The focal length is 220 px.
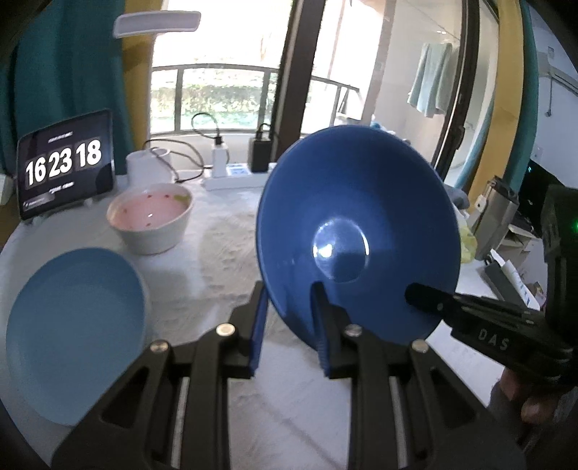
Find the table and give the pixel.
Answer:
(223,232)

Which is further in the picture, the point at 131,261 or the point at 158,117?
the point at 158,117

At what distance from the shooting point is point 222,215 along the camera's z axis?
33.7cm

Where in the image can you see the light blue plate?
(73, 336)

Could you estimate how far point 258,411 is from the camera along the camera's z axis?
13.1 centimetres

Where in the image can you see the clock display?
[65, 166]

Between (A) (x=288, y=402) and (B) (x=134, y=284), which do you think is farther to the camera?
(B) (x=134, y=284)

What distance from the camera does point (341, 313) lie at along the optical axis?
0.093m

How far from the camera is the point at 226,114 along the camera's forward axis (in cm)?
171.4

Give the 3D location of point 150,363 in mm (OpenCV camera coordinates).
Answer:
(-47, 45, 56)

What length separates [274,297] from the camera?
11.0 centimetres

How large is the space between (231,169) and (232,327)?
398 mm

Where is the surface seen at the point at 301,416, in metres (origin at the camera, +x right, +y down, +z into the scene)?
(0.011, 0.145, 0.132)

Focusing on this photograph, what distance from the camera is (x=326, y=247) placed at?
185mm

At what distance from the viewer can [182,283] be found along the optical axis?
0.721ft

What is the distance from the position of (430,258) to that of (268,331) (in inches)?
6.33

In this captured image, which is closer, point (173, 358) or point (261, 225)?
point (173, 358)

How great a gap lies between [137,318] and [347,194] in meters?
0.220

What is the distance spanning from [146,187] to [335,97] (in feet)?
7.294

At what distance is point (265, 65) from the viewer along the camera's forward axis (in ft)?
4.951
